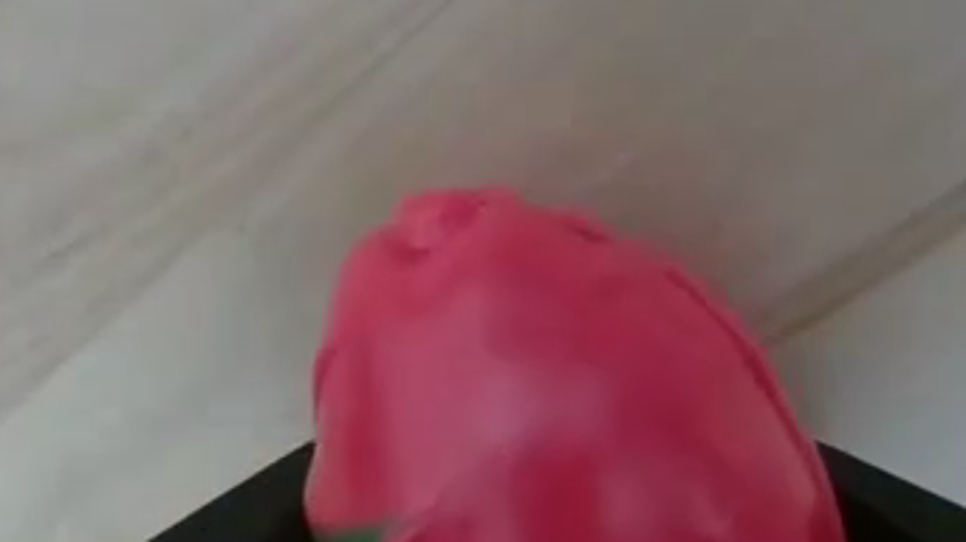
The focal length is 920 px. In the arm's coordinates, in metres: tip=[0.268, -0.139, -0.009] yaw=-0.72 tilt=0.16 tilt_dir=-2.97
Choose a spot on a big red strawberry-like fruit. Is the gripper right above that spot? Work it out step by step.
Big red strawberry-like fruit: at (563, 515)
Spot straight below the gripper: (571, 486)
Gap right in the image ≈ -0.001 m
Gap up in the image ≈ 0.022 m (measured in the arm's xy plane; from this camera angle, the point appears below the landing spot)
Image right, in the arm's axes = (cos(yaw), sin(yaw)) = (cos(-0.72), sin(-0.72)) = (0.752, -0.659)
Image up, in the arm's axes = (-sin(yaw), cos(yaw)) = (0.659, 0.752)
Move = gap right * image right + gap up * image up = -0.001 * (0.752, -0.659) + 0.022 * (0.659, 0.752) = (0.014, 0.017) m
Target = tip + move = (0.268, -0.139) + (0.014, 0.017) = (0.282, -0.122) m
Distance to move = sqrt(0.014^2 + 0.017^2) = 0.022 m
Lined up (within 0.02 m)? 0.022 >= 0.02, so no
